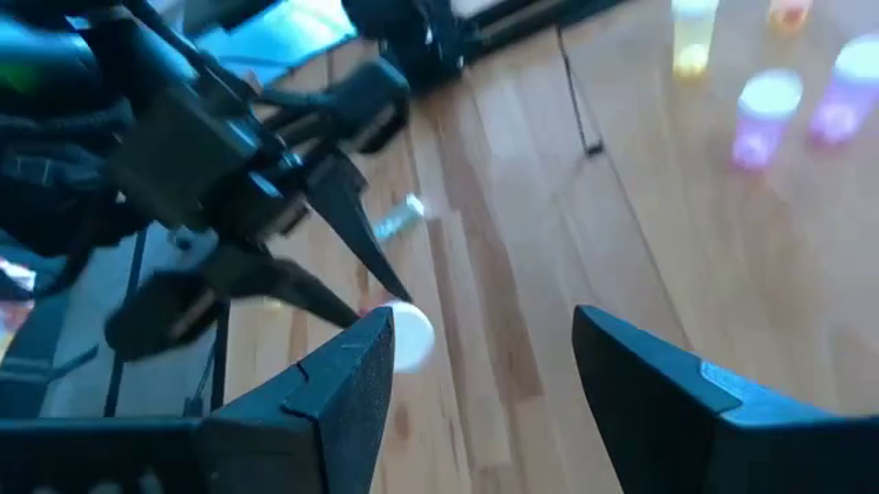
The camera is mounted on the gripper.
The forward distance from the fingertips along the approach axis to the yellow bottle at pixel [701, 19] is 21 cm.
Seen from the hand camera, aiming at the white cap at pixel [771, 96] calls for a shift up.
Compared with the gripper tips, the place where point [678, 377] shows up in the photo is lower.
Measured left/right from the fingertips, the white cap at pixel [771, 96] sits 16 cm right.
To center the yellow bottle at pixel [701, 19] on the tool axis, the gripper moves 15 cm right and 9 cm up.
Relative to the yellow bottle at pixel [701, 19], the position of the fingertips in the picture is lower.
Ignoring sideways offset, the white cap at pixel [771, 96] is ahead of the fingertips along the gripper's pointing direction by 15 cm.
